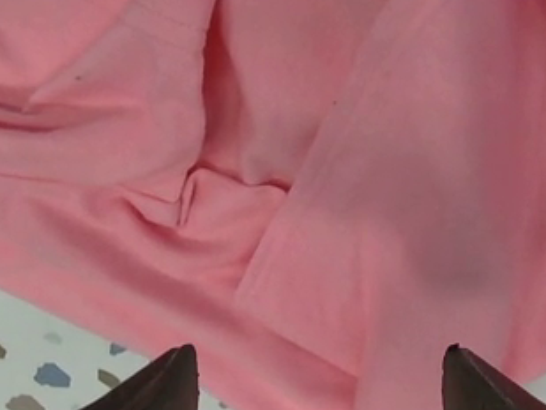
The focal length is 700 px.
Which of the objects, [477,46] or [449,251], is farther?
[449,251]

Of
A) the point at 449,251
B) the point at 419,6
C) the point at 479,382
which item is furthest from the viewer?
the point at 449,251

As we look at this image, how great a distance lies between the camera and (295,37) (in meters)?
0.201

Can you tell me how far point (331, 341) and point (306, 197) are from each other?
0.051 metres

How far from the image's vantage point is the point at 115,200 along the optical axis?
0.247 m

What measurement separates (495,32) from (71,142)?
135 mm

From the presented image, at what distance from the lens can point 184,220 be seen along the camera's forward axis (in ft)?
0.804

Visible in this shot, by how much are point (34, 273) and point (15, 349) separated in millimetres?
46

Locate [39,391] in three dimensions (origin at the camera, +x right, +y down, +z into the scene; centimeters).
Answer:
(-10.2, 8.2, 30.5)

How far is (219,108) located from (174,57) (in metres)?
0.026

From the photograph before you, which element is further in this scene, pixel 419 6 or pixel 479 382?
pixel 419 6

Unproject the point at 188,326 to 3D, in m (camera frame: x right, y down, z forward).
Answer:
(-0.030, 0.044, 0.249)

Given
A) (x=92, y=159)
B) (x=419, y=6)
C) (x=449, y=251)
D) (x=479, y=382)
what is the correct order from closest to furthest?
(x=479, y=382) → (x=419, y=6) → (x=449, y=251) → (x=92, y=159)

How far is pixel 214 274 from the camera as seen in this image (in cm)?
24.9

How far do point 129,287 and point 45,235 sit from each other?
0.035m

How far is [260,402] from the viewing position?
24.6 cm

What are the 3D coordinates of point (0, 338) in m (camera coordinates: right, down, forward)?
(-0.116, 0.058, 0.302)

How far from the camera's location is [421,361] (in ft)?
0.672

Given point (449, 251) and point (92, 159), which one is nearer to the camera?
point (449, 251)

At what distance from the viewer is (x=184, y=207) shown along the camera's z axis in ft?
0.797

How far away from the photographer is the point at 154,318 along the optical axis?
10.09 inches

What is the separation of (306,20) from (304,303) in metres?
0.086

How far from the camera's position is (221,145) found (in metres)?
0.231
